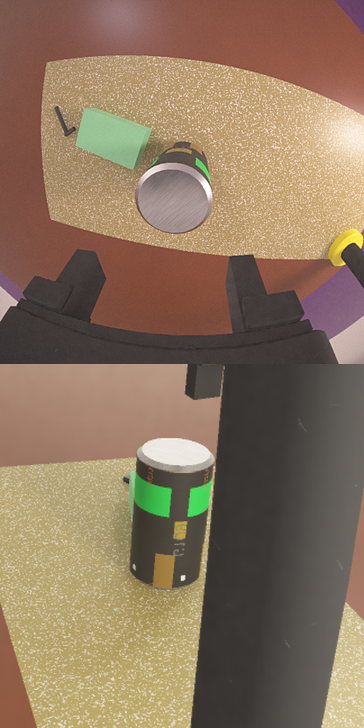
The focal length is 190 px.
1. From this vantage point, how far off is the spot at pixel [154, 273] in millimetres? A rough figure will do.
around 352 mm
2. I wonder if the can near [176, 189] is further away from the camera than the block near [112, 137]. True or false?
false
3. i need the depth for the hex key near [63, 123]
(in millimetres) A rough figure will do.
around 258 mm
4. What depth does the camera see the spot at pixel [1, 217] at in millimetres? A rough figure will do.
around 358 mm
5. How far is the spot at pixel [84, 100] beyond the spot at pixel [171, 219] as seen from the camera in millimetres? A rough figure will do.
around 86 mm
6. Kindly provide the distance between the block near [112, 137] and the hex key near [63, 123]. (in millimetres) A rough figure will do.
around 107 mm
7. Which is nearer in depth, the spot at pixel [172, 294] or the spot at pixel [325, 8]?
the spot at pixel [325, 8]
